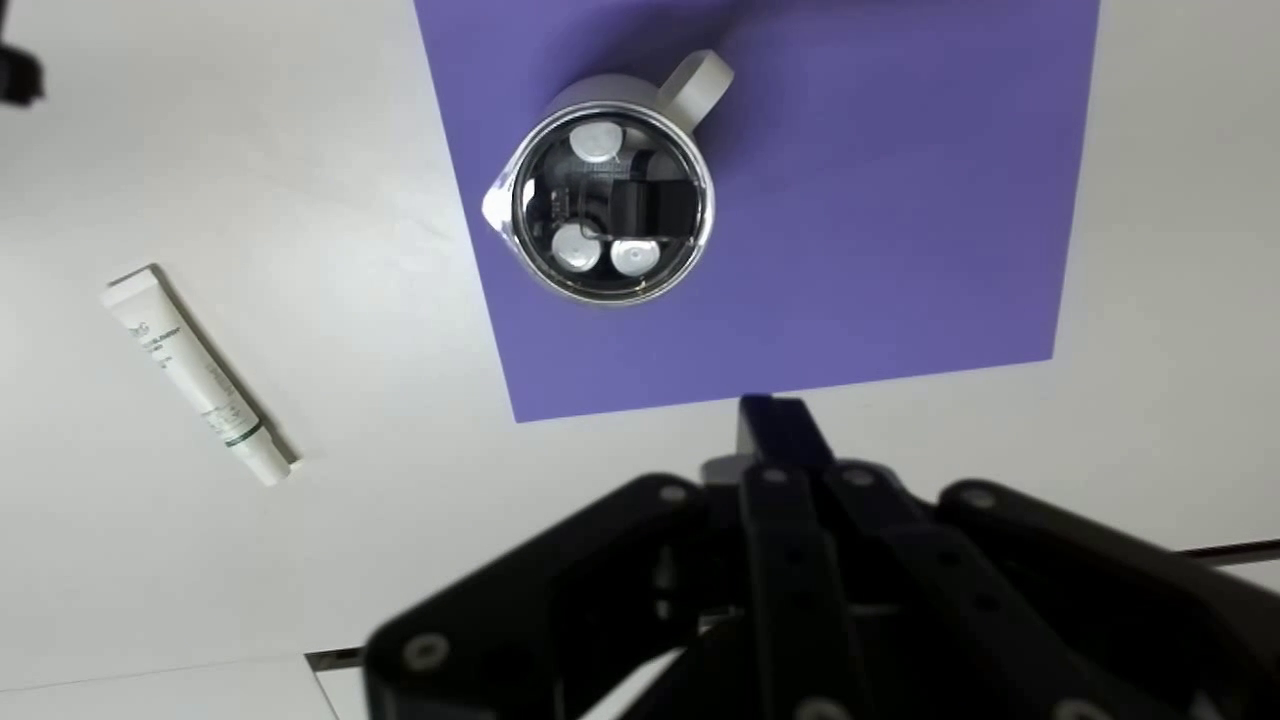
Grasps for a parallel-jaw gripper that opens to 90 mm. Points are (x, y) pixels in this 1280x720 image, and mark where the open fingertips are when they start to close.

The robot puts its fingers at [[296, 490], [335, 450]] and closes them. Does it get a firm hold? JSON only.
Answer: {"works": false, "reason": "misses"}

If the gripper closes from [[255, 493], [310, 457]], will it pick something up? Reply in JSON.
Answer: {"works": false, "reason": "off_balance"}

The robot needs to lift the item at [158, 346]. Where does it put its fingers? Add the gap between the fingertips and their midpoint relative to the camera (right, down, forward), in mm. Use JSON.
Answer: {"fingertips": [[194, 420], [221, 322]], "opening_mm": 72, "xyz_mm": [-257, 6, 433]}

